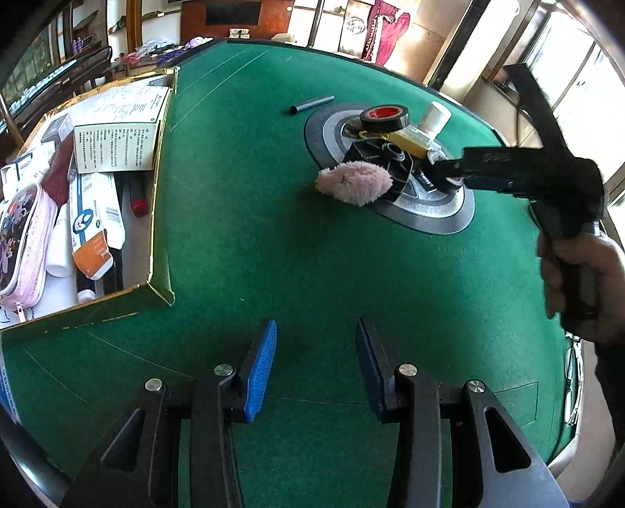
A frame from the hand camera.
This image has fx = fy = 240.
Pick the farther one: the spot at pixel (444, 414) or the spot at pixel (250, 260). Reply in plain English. That's the spot at pixel (250, 260).
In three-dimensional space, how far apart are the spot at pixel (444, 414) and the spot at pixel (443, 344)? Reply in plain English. Estimated: 11.4 cm.
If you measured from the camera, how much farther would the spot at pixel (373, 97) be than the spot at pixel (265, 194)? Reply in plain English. The gap is 14.1 cm.
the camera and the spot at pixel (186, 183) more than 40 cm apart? no
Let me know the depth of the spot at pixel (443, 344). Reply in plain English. Maybe 16.1 cm.
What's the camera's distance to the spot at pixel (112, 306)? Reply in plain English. The depth is 10.1 cm.
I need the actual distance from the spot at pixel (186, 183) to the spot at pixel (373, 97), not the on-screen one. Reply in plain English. About 33.6 cm apart.
